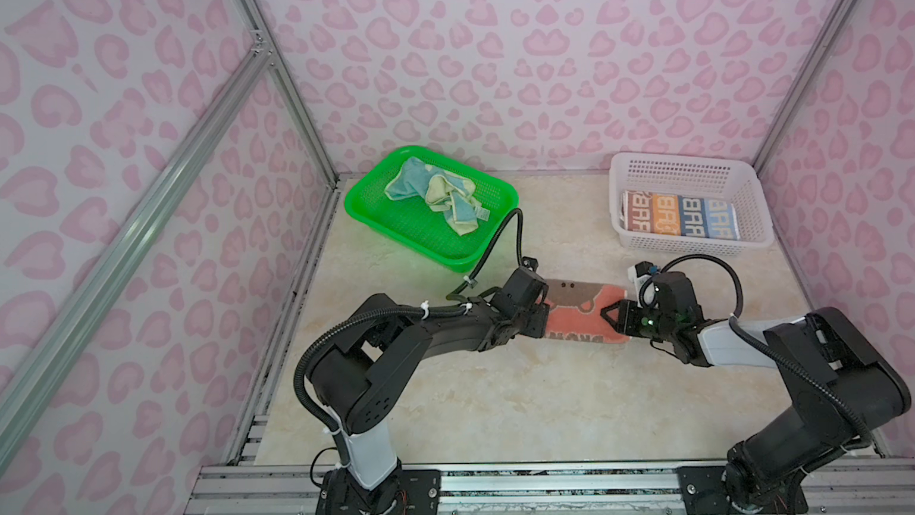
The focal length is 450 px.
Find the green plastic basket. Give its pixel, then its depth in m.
(441, 204), 1.118 m
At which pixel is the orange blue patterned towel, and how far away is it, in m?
(654, 213), 1.094 m
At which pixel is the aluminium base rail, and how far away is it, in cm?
(602, 506), 73.8 cm
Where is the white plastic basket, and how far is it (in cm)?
(691, 203), 110.1 cm
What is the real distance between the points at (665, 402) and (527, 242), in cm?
45.7
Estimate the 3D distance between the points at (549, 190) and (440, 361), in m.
0.529
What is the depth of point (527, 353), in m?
0.910
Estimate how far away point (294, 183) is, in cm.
109.5
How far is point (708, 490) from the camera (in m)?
0.747
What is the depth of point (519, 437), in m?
0.810
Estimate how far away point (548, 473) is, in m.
0.778
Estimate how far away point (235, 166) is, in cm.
88.5
